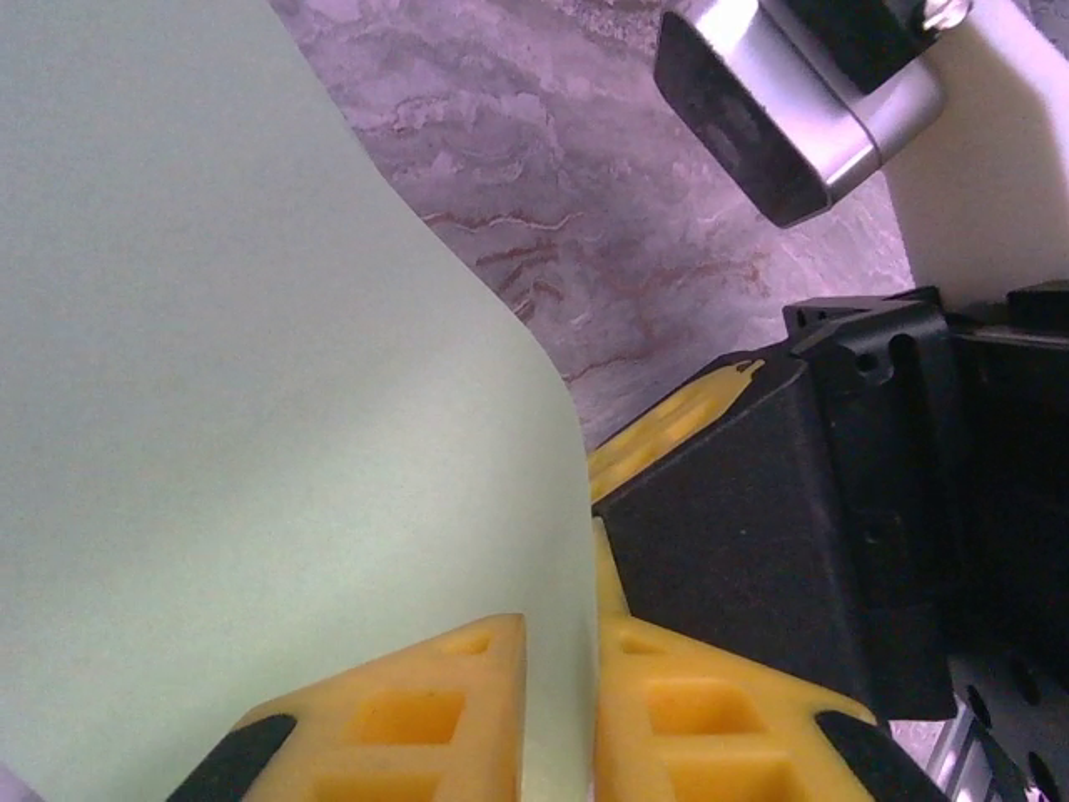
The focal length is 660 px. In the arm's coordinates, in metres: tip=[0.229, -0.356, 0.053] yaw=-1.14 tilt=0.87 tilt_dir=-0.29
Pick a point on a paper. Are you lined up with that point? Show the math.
Paper: pixel (291, 458)
Spot straight below the gripper: (434, 616)
Offset right in the picture ≈ -0.027 m
Offset up in the picture ≈ 0.028 m
Picture right, in the arm's axes = (cos(yaw), sin(yaw)) = (cos(-1.14), sin(-1.14)) = (0.418, -0.909)
Picture up, in the arm's axes = (-sin(yaw), cos(yaw)) = (0.909, 0.418)
Move = offset right × picture right + offset up × picture up = -0.027 × (0.418, -0.909) + 0.028 × (0.909, 0.418) = (0.014, 0.036) m
New position = tip + move = (0.229, -0.356) + (0.014, 0.036) = (0.243, -0.320) m
Length of the move = √(0.014² + 0.036²) = 0.039 m
Lined up (within 0.02 m)? 0.039 ≥ 0.02, so no
